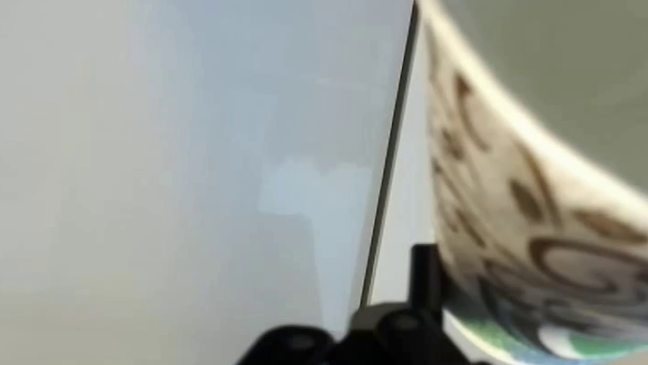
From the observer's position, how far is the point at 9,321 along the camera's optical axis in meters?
1.462

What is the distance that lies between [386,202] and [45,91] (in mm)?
735

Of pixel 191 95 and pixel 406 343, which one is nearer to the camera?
pixel 406 343

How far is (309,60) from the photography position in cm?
150.7

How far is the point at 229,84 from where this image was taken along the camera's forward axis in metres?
1.493

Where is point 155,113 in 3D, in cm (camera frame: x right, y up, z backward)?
(-34.6, 14.3, -148.0)

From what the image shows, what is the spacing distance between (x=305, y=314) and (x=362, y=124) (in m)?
0.454

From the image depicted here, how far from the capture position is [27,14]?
4.751ft

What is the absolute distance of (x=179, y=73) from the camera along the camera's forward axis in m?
1.483

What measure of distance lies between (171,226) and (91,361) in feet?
1.075

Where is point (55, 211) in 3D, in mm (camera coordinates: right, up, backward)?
(-541, -61, -1469)

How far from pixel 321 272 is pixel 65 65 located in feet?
2.230

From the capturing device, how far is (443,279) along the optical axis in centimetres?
14.2

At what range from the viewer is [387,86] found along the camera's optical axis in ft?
4.999

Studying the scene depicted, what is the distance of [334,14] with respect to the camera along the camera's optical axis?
59.56 inches

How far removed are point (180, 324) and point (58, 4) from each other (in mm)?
700

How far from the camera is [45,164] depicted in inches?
57.73

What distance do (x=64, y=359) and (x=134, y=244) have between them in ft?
0.901

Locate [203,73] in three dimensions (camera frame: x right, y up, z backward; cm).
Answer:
(-24.9, 23.0, -148.8)

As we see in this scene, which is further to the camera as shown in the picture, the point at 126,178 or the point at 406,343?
the point at 126,178
